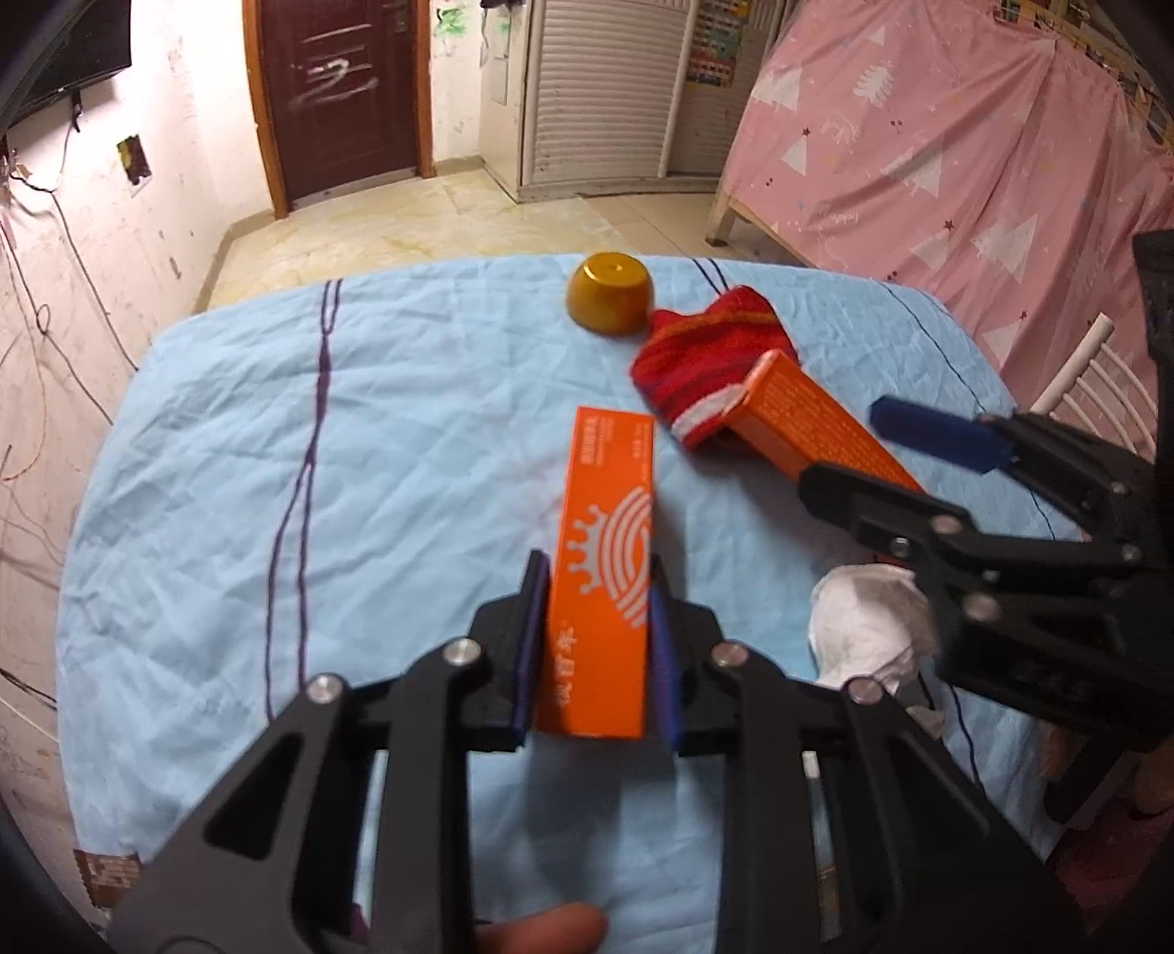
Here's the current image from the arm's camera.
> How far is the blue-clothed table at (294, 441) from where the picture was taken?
144 mm
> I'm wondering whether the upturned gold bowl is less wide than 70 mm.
Yes
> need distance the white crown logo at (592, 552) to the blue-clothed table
122 mm
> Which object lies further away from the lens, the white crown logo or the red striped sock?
The red striped sock
